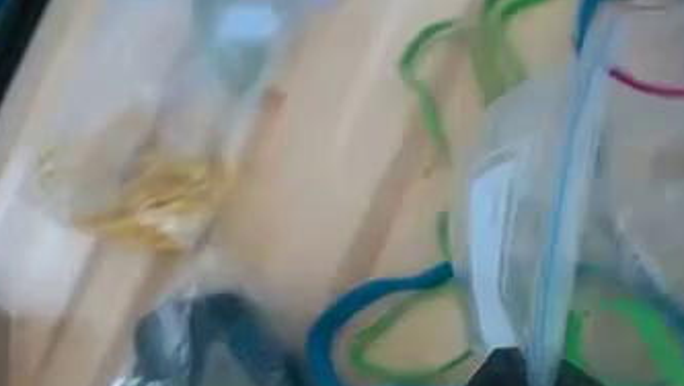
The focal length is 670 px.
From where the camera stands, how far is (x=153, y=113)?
0.397 meters

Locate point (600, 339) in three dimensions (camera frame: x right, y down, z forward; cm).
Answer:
(9.4, 5.3, 22.8)

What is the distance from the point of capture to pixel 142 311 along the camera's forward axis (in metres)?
0.359

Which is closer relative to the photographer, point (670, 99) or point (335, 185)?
point (670, 99)

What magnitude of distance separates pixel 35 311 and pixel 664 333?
344 millimetres

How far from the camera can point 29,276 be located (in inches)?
16.44

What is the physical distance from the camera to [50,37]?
1.554ft

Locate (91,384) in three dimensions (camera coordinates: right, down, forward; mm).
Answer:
(-131, 102, 364)

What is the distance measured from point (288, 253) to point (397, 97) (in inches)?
3.49

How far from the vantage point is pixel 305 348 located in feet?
0.976

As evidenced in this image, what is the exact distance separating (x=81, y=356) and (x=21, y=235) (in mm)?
99

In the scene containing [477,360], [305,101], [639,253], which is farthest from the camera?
[305,101]

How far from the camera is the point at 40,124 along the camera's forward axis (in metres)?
0.453

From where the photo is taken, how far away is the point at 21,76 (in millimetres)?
479

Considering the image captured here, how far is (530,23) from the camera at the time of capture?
0.284m

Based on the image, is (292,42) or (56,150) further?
(56,150)

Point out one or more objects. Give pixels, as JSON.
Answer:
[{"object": "blue zip strip", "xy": [559, 233]}]

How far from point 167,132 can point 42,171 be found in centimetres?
10.2
